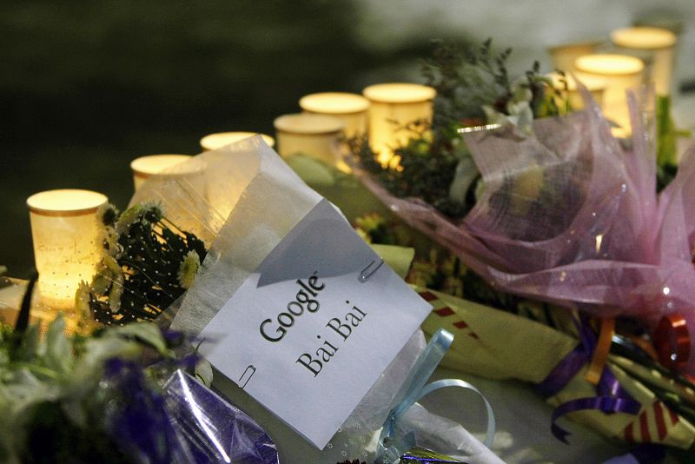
What does the white paper note measure across in feet?
around 0.5 feet
depth check: the purple ribbon at pixel [603, 389] vs the row of candle at pixel [318, 141], which is farther
the row of candle
The lit candle at pixel [64, 241] — real length in feet?
around 0.4 feet
Depth-wise, which is further back, the white paper note or the lit candle at pixel [64, 241]?
the lit candle
